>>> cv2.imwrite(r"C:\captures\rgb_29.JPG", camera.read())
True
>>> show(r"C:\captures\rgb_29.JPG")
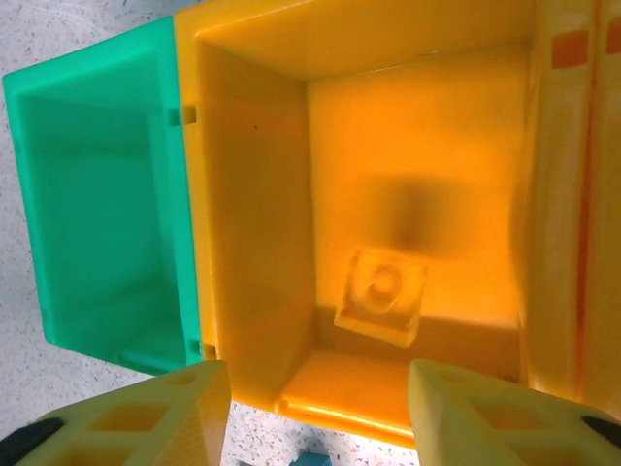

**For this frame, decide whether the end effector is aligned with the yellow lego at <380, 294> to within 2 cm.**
No

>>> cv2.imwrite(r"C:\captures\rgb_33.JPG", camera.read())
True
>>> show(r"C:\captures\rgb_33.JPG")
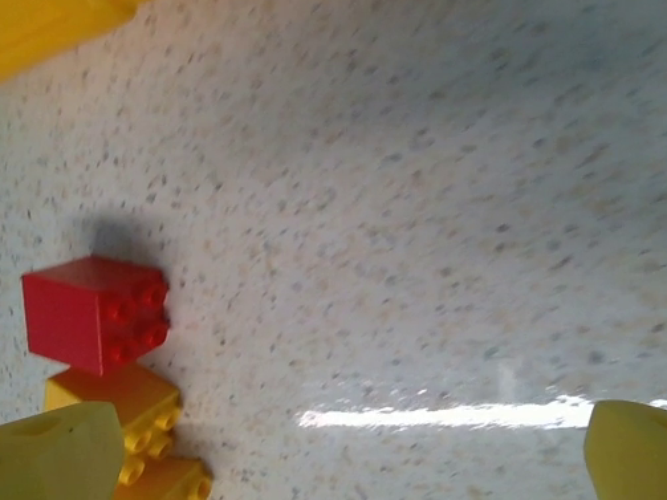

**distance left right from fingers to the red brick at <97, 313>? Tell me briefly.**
8.6 cm to the left or so.

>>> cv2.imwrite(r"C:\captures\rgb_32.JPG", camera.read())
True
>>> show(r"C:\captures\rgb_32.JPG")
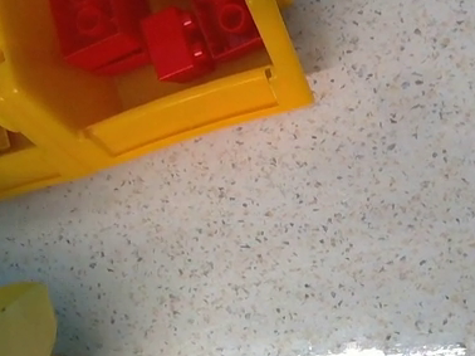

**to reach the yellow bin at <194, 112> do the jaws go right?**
No

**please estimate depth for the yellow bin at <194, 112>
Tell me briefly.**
Roughly 22.8 cm from the viewpoint.

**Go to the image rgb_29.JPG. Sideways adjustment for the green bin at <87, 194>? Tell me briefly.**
Should be 13.1 cm to the left.

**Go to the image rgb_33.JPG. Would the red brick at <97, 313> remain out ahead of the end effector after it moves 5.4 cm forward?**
Yes

